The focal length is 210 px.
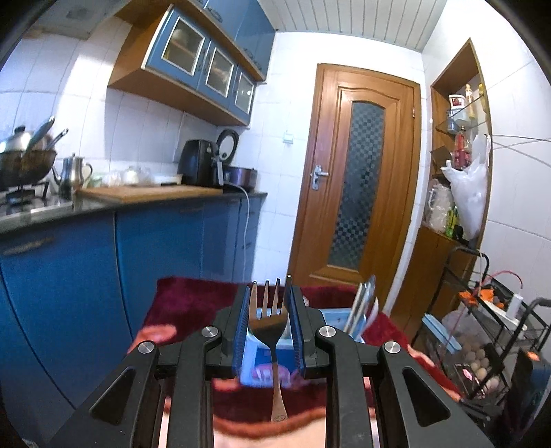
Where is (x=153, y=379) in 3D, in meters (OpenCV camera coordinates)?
(-0.041, 0.050, 0.052)

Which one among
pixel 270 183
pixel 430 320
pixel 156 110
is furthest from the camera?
pixel 270 183

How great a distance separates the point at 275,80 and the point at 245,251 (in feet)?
4.698

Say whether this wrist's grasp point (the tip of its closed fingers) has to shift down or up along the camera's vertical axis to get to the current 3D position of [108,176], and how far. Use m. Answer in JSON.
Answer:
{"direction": "up", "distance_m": 0.289}

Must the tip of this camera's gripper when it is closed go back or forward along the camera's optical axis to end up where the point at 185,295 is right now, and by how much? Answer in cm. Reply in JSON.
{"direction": "forward", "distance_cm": 34.0}

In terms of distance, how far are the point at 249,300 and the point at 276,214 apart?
1.569 meters

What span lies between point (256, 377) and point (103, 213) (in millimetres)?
543

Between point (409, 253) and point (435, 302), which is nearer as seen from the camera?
point (435, 302)

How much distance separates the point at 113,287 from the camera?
51.0 centimetres

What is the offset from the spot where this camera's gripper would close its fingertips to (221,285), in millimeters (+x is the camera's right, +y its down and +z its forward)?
(-134, 101, 419)

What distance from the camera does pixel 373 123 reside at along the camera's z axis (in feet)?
4.240

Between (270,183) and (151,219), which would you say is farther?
(270,183)

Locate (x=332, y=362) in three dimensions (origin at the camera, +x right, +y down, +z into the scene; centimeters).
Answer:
(2.1, 4.4, 6.2)

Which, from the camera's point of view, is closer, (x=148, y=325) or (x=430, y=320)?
(x=148, y=325)

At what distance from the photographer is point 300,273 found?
1.667 m

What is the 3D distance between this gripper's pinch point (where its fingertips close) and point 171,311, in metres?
0.366

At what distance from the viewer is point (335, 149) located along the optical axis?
141.5 cm

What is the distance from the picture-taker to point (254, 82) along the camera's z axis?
1.432 metres

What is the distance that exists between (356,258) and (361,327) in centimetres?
133.5

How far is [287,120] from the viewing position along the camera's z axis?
4.887 ft

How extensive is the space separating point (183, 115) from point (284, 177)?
0.898m

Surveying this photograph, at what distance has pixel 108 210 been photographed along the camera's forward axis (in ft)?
1.503

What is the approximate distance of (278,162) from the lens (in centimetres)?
158.3

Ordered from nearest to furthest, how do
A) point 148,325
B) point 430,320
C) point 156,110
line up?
1. point 148,325
2. point 430,320
3. point 156,110

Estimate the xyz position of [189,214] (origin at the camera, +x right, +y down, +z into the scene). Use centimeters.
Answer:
(-33.9, -8.6, 83.5)

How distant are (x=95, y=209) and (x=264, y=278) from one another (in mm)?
1528

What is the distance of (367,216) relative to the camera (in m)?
1.453
